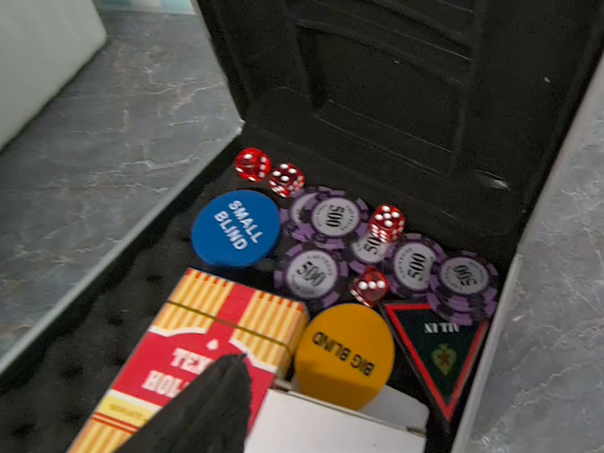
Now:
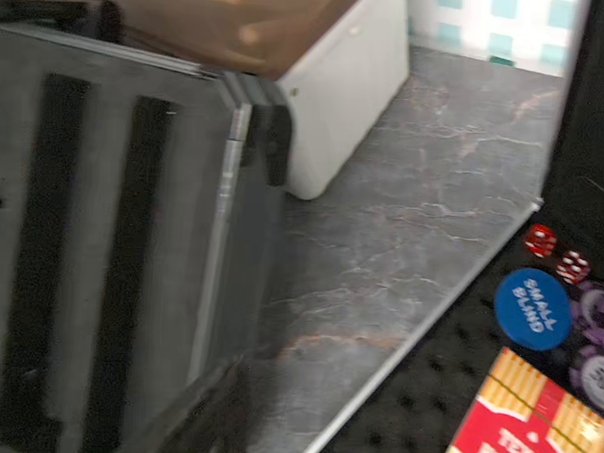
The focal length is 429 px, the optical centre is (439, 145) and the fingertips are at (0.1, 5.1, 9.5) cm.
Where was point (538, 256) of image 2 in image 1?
[250, 180]
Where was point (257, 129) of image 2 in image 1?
out of view
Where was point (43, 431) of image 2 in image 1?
out of view
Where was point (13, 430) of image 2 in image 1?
out of view
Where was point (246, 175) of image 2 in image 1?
out of view
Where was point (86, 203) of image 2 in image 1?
out of view
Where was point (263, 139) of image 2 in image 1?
out of view
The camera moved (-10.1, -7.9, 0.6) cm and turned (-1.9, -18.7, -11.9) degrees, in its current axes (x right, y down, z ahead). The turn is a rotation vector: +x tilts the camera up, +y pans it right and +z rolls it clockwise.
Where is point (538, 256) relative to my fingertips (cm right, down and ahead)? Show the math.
Match in image 1: (250, 180)
Lens distortion: small
Corrected for the turn = (250, 180) rotated by (1.9, 18.7, 11.9) degrees = (399, 141)
Disparity in x = 399 − 538 = -139 px
Pixels from centre = 399 − 439 = -40 px
Depth = (focal length × move right − pixels from centre × move ahead) / disparity = (429 × (-10.1) − (-40) × 0.6) / (-139) = (-4332.9 − (-24)) / (-139) = -4308.9 / (-139) = 31.0 cm
Right of the camera ≈ 7.2 cm
Down from the camera ≈ 7.5 cm
Offset = (right, down, depth) − fingertips = (7.2, 7.5, 31.0) − (0.1, 5.1, 9.5) = (7.1, 2.4, 21.5) cm
If I closed now, would that point be between the fingertips? no
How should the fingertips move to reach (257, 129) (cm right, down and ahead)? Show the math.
Match in image 1: out of view, so can't triangulate
Estimated depth ≈ 18.8 cm
Right of the camera = (x − centre x) × depth / focal length = (257 − 439) × 18.8 / 429 = -8.0 cm
Down from the camera = (y − centre y) × depth / focal length = (129 − 145) × 18.8 / 429 = -0.7 cm
Offset = (right, down, depth) − fingertips = (-8.0, -0.7, 18.8) − (0.1, 5.1, 9.5) = (-8.1, -5.8, 9.3) cm
If I closed now, would that point be between the fingertips? no
